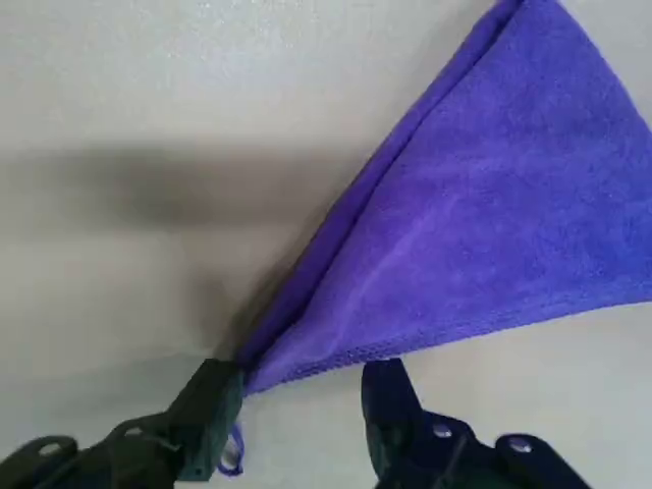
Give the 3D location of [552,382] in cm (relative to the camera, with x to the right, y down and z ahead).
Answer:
(12.6, 7.6, 22.1)

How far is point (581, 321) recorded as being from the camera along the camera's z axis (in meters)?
0.21

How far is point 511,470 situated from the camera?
8.4 cm

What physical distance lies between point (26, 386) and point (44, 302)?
0.04 m

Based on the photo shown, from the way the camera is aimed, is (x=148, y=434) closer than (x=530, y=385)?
Yes

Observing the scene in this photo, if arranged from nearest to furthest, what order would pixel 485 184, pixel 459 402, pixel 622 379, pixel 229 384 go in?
pixel 229 384, pixel 485 184, pixel 459 402, pixel 622 379

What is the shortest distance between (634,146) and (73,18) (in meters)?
0.21

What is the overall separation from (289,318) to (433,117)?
94 mm

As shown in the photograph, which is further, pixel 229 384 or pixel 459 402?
pixel 459 402

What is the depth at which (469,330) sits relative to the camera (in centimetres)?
18.1

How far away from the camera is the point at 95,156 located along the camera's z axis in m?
0.13

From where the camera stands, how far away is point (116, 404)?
0.17m

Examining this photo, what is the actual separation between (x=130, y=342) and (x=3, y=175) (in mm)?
73

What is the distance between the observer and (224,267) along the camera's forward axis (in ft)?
0.51

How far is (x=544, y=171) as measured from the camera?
0.517ft

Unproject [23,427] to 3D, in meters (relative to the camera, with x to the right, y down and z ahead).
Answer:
(-0.124, 0.073, 0.160)

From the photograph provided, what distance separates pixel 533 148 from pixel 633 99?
58mm

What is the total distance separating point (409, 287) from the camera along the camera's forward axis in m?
0.16

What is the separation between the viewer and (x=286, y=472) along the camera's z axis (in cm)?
19.8

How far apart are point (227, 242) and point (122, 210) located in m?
0.04

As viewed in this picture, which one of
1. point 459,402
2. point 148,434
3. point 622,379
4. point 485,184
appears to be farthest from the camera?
point 622,379

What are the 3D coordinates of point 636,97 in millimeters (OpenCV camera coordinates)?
(130, -64, 166)

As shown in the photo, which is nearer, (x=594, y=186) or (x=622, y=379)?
(x=594, y=186)
